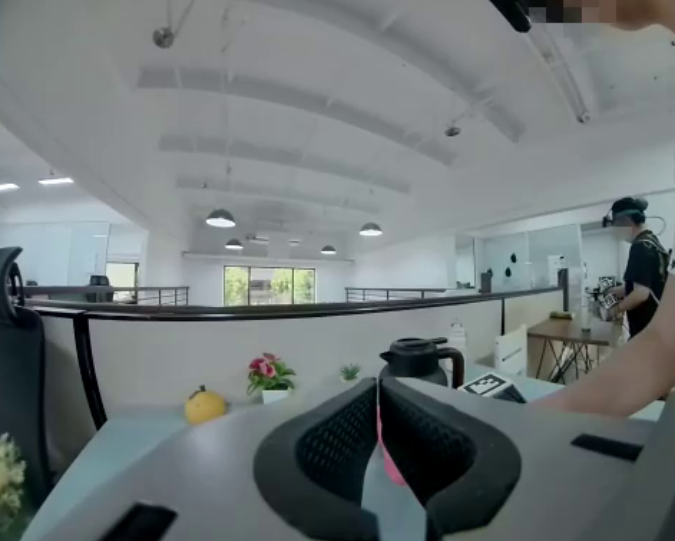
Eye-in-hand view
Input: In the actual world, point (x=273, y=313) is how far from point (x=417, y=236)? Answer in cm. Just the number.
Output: 465.6
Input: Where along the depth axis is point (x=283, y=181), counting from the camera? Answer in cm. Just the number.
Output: 462.5
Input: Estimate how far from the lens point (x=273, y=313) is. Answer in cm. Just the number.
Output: 60.4
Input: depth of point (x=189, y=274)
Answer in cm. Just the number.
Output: 546.6
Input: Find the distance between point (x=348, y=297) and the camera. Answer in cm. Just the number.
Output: 586.3
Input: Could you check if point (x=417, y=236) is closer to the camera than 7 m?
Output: Yep
